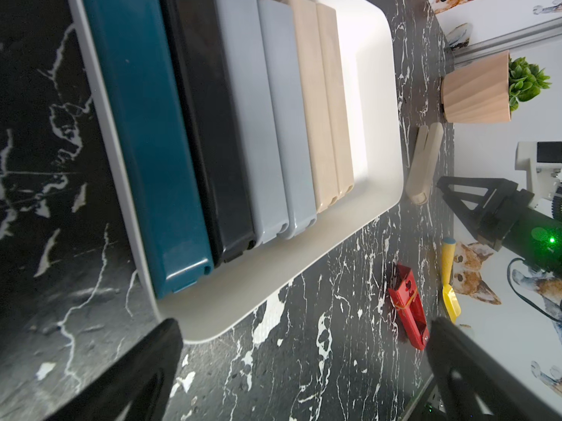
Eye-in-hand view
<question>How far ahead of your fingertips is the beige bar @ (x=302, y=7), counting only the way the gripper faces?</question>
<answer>Approx. 134 mm.</answer>
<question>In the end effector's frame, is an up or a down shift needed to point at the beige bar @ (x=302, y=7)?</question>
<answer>Up.</answer>
